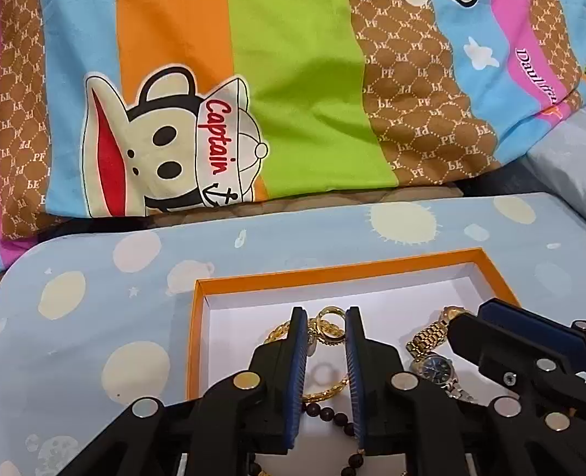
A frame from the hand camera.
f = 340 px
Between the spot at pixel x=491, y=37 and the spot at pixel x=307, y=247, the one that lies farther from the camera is the spot at pixel x=491, y=37.
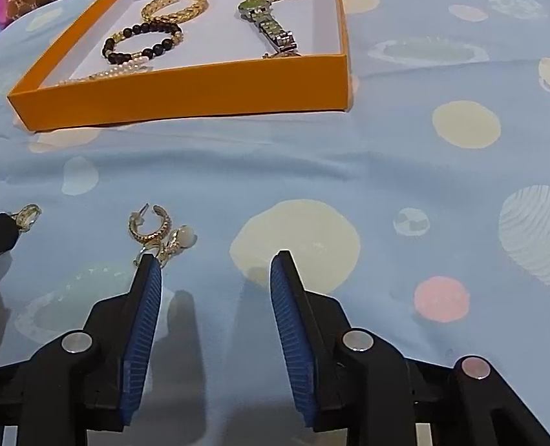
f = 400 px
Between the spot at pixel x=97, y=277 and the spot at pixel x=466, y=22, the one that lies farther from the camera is the spot at pixel x=466, y=22.
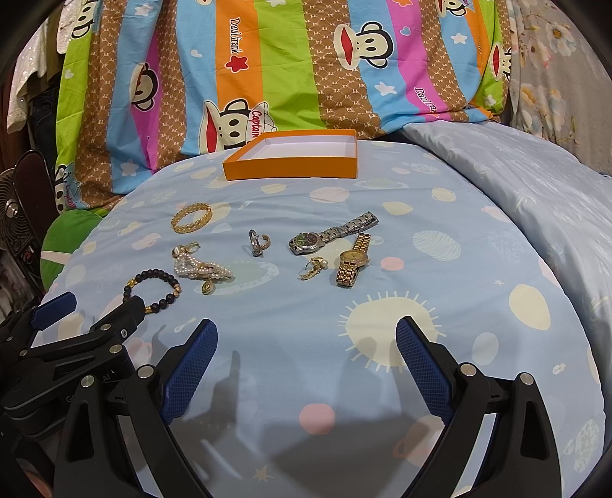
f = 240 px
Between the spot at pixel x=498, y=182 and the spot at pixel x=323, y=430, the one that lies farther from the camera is the spot at pixel x=498, y=182.
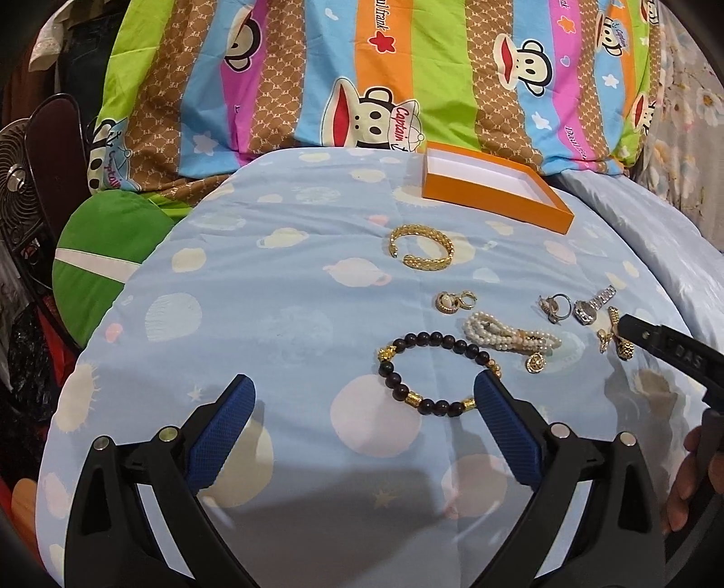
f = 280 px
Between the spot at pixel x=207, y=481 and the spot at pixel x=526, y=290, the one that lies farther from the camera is the spot at pixel x=526, y=290.
